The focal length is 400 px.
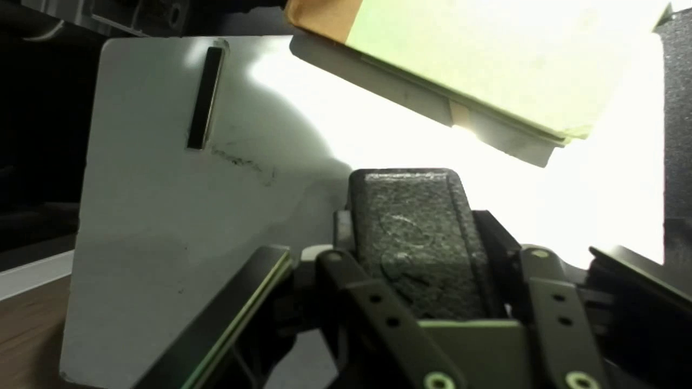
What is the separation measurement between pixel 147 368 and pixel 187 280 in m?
0.05

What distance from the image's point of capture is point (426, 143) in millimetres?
196

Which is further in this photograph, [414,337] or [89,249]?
[89,249]

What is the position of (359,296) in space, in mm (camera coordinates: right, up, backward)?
(3, -25, -96)

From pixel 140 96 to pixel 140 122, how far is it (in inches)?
0.62

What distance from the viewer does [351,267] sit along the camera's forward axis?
0.12 m

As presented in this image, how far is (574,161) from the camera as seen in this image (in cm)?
18.3

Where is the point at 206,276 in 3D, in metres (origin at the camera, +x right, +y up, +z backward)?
(-0.074, -0.044, -0.213)

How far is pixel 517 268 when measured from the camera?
123 mm

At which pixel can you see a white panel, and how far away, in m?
(140, 215), 0.225 m

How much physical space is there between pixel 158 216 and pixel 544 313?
0.20 m

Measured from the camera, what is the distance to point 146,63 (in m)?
0.24

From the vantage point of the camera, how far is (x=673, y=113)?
0.18 meters

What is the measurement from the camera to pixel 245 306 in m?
0.10

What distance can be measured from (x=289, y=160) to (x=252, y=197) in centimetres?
2.8

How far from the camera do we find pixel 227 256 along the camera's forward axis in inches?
8.35

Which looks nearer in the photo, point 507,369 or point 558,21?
point 507,369

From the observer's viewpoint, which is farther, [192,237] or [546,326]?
[192,237]
